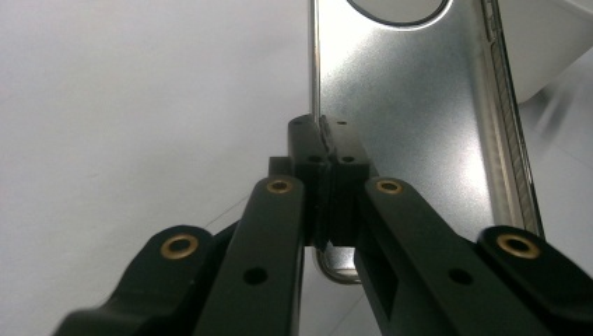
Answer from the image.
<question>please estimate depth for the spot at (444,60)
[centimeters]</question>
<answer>16.4 cm.</answer>
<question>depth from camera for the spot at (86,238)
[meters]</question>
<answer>0.170 m.</answer>
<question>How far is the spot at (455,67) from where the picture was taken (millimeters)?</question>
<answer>163 mm.</answer>
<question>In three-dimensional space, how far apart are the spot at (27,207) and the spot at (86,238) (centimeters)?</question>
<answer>4.1 cm.</answer>
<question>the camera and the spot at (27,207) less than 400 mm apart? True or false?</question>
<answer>True.</answer>
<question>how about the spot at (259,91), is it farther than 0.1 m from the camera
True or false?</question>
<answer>True.</answer>
